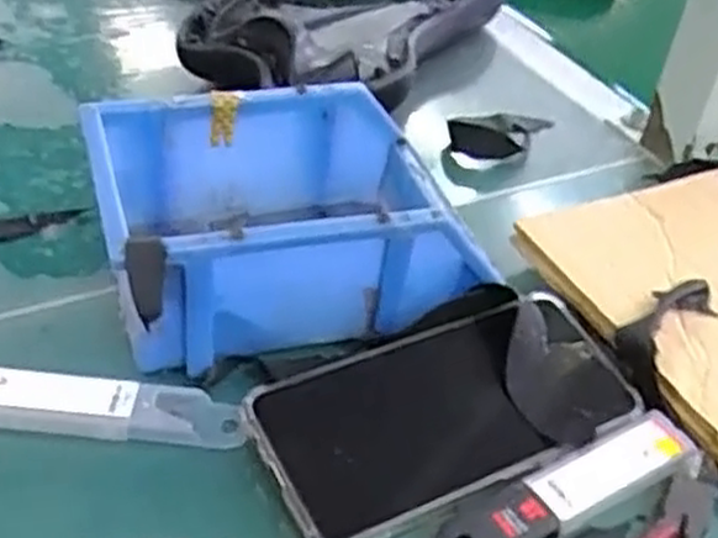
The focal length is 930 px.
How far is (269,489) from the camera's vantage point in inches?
15.04

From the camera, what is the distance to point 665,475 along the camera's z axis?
15.40 inches

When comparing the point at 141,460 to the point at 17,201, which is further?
the point at 17,201

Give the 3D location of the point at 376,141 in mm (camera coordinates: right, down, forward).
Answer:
(10, -68, 498)

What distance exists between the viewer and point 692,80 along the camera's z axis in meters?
0.556

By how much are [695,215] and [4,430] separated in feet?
1.240

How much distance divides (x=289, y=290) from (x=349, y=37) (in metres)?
0.282

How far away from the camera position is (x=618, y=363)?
0.434m

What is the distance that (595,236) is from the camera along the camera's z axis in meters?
0.487

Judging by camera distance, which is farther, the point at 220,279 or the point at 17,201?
the point at 17,201

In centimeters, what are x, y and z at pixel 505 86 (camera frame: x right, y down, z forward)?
(11.1, -13.8, 70.7)

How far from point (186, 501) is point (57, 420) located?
63 millimetres

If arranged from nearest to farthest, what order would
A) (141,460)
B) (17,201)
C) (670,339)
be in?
1. (141,460)
2. (670,339)
3. (17,201)

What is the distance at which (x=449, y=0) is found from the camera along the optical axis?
2.232 ft

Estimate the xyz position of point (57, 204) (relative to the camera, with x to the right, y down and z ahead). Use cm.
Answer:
(-16.3, -3.5, 50.6)

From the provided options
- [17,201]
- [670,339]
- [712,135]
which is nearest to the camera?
[670,339]

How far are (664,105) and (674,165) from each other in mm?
38

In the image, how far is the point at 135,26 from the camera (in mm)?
650

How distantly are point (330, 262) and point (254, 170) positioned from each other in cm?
11.2

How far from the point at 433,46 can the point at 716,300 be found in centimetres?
29.8

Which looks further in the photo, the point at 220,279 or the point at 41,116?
the point at 41,116

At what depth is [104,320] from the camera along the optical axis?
0.441 metres

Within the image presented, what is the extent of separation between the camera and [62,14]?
67.0 cm
